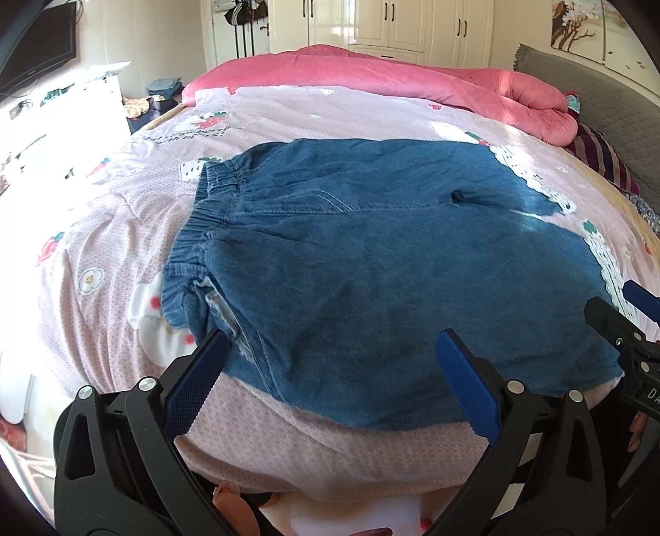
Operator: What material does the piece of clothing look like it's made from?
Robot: It looks like it's made of denim.
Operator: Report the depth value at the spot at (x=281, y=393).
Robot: 12 centimeters
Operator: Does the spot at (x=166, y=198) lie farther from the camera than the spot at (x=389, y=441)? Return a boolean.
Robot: true
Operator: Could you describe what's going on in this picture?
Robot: A pair of black grippers with blue pads reaches toward a blue garment with an elastic waistband, spread out on a bed in a bedroom.
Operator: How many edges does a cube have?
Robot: Twelve edges
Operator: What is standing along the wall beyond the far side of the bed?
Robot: White cabinets with dark handles stand along the wall beyond the bed.
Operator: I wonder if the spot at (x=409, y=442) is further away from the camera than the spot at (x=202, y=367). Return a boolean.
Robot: true
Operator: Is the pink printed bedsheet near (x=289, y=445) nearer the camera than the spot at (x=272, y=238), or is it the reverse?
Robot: the pink printed bedsheet near (x=289, y=445)
